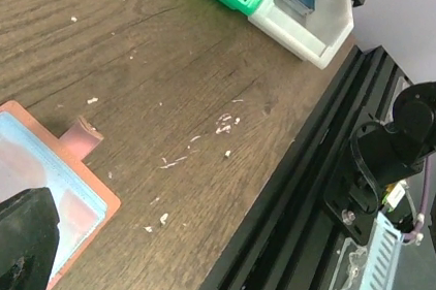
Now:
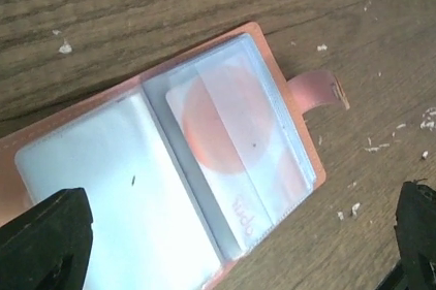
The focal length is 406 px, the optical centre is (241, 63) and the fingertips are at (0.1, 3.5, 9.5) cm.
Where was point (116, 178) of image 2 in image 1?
out of view
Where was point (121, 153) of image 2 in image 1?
out of view
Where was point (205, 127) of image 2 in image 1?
out of view
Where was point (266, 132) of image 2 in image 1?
[39, 184]
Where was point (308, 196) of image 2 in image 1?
[103, 223]
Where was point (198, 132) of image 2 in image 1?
out of view
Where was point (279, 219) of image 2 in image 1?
[73, 251]
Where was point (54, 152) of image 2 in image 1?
out of view
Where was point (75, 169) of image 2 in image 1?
out of view
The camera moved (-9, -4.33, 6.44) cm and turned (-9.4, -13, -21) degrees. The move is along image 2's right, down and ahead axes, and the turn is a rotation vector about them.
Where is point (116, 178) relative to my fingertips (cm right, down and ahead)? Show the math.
In image 1: out of view, so can't triangulate
Estimated depth ≈ 16.7 cm
Right of the camera = (x − centre x) × depth ÷ focal length = (116 − 241) × 16.7 ÷ 406 = -5.1 cm
Down from the camera = (y − centre y) × depth ÷ focal length = (178 − 63) × 16.7 ÷ 406 = 4.7 cm
From the fingertips = (right, down, depth) − fingertips = (-5.1, 4.7, 16.7) − (0.1, 3.5, 9.5) = (-5.2, 1.2, 7.2) cm
Between the fingers? no
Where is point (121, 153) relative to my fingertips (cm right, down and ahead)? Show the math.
In image 1: out of view, so can't triangulate
Estimated depth ≈ 17.0 cm
Right of the camera = (x − centre x) × depth ÷ focal length = (121 − 241) × 17.0 ÷ 406 = -5.0 cm
Down from the camera = (y − centre y) × depth ÷ focal length = (153 − 63) × 17.0 ÷ 406 = 3.8 cm
From the fingertips = (right, down, depth) − fingertips = (-5.0, 3.8, 17.0) − (0.1, 3.5, 9.5) = (-5.1, 0.3, 7.5) cm
Between the fingers? no
